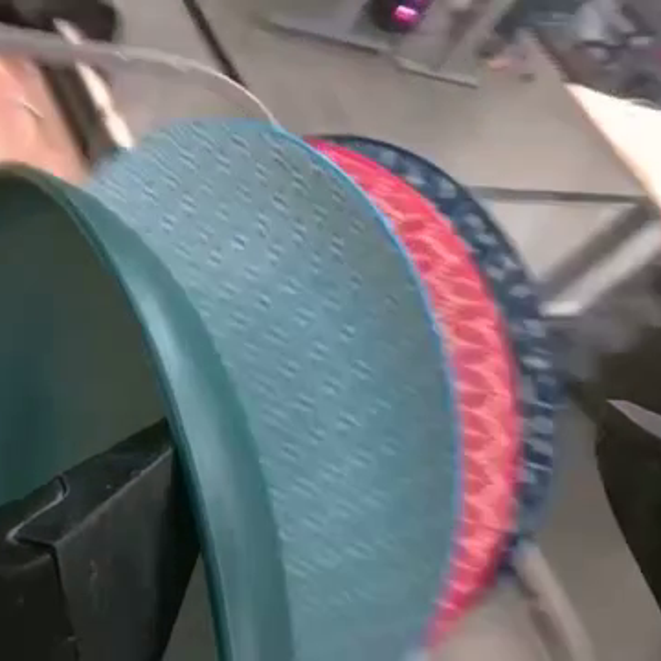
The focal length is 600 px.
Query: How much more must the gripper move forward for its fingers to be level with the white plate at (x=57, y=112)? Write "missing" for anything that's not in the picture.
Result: missing
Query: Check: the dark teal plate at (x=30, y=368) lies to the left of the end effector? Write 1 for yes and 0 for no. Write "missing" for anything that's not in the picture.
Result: 1
